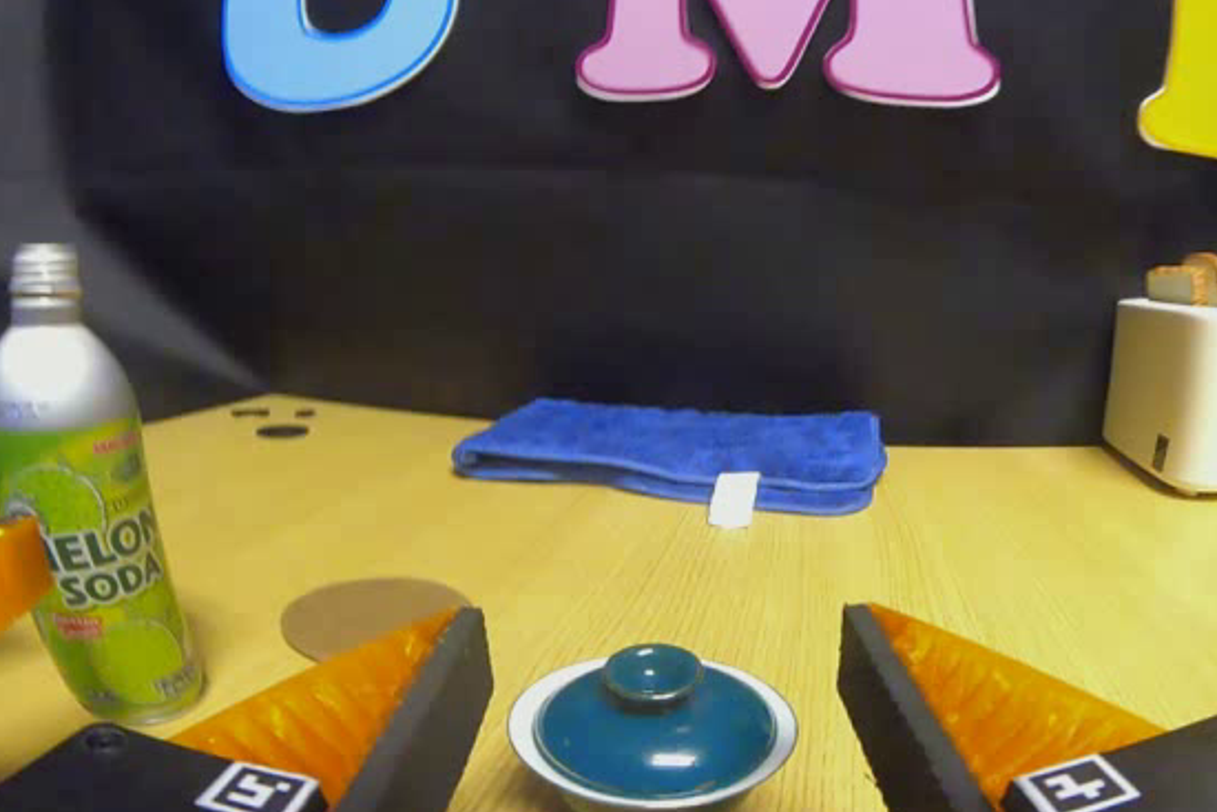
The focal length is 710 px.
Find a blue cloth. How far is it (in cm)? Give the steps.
Location: (633, 445)
Edges: (457, 446), (883, 464)
Span in pixels = √((883 − 457)² + (464 − 446)²) = 426 px
True span ≈ 37.6 cm
Depth = focal length × true span / span in pixels = 710 × 37.6 / 426 = 62.7 cm
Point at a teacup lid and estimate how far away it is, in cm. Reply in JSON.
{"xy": [653, 729], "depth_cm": 16.2}
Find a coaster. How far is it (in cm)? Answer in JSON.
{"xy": [350, 611], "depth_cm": 31.7}
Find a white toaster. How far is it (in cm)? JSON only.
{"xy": [1204, 408], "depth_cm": 45.7}
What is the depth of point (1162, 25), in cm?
51.9
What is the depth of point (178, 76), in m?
0.657
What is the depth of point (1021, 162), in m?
0.600
